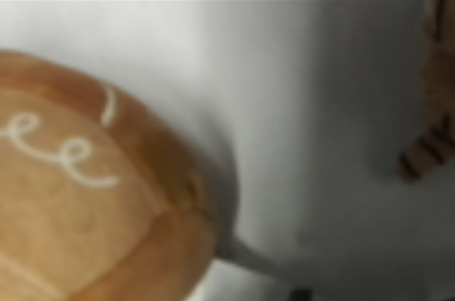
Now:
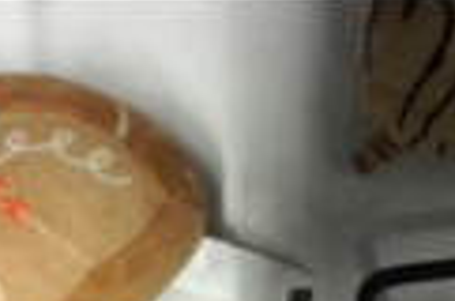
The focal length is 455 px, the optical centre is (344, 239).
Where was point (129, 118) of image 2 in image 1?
[119, 103]
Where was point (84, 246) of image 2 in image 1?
[48, 272]
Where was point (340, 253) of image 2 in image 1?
[380, 279]
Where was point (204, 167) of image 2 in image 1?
[216, 173]
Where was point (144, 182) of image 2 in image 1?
[136, 185]
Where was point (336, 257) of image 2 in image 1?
[375, 284]
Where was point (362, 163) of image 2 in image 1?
[409, 166]
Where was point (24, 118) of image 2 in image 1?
out of view
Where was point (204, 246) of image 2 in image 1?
[214, 270]
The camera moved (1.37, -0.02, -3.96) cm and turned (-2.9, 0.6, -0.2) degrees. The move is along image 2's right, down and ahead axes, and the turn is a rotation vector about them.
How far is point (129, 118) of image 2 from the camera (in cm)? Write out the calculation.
Match in image 1: (119, 103)
Lens distortion: small
Corrected for the turn = (119, 103) rotated by (2.9, -0.6, 0.2) degrees = (110, 76)
Parallax in y = 76 - 118 = -42 px
Pixels from centre = 76 - 239 = -163 px
Depth = (focal length * move down - pixels from centre * move ahead) / parallax = (455 * (-0.02) - (-163) * (-3.96)) / (-42) = (-9.1 - 645.48) / (-42) = -654.58 / (-42) = 15.6 cm
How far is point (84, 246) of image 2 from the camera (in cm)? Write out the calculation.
Match in image 1: (48, 272)
Lens distortion: small
Corrected for the turn = (48, 272) rotated by (2.9, -0.6, 0.2) degrees = (42, 248)
Parallax in x = 42 - 84 = -42 px
Pixels from centre = 42 - 344 = -302 px
Depth = (focal length * move right - pixels from centre * move ahead) / parallax = (455 * 1.37 - (-302) * (-3.96)) / (-42) = (623.35 - 1195.92) / (-42) = -572.57 / (-42) = 13.6 cm
